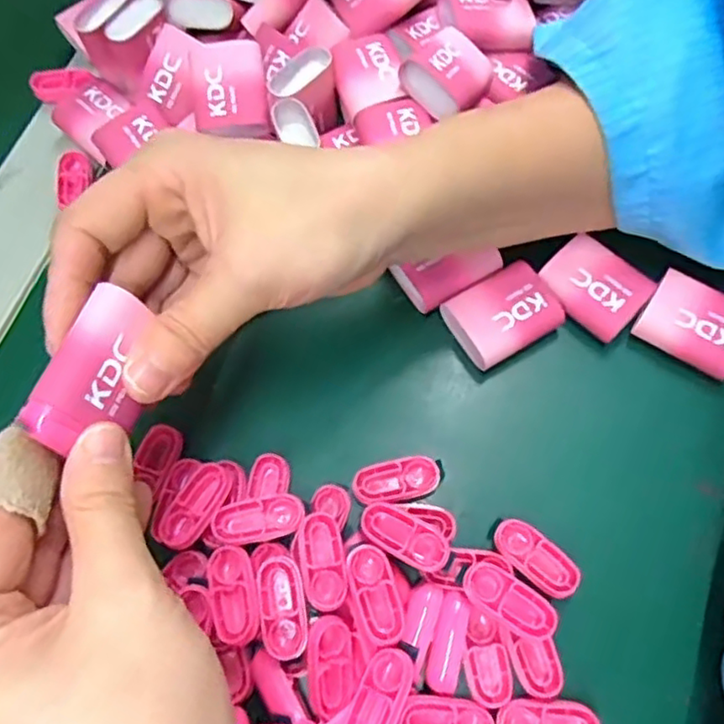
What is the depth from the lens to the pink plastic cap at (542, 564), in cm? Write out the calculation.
Edge pixels: (497, 525), (576, 591)
Real size across the line of sight ~ 3.9 cm
Size in pixels = sqrt((576 - 497)**2 + (591 - 525)**2) = 103 px
Focal length ~ 650 px
Distance from the camera = focal length * real size / size in pixels = 650 * 3.9 / 103 = 24.6 cm
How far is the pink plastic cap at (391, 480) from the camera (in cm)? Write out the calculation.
Edge pixels: (352, 490), (441, 472)
Real size across the line of sight ~ 3.6 cm
Size in pixels = sqrt((441 - 352)**2 + (490 - 472)**2) = 91 px
Distance from the camera = focal length * real size / size in pixels = 650 * 3.6 / 91 = 25.7 cm
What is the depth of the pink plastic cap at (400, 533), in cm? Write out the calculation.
Edge pixels: (362, 512), (447, 561)
Real size across the line of sight ~ 3.6 cm
Size in pixels = sqrt((447 - 362)**2 + (561 - 512)**2) = 98 px
Distance from the camera = focal length * real size / size in pixels = 650 * 3.6 / 98 = 23.9 cm
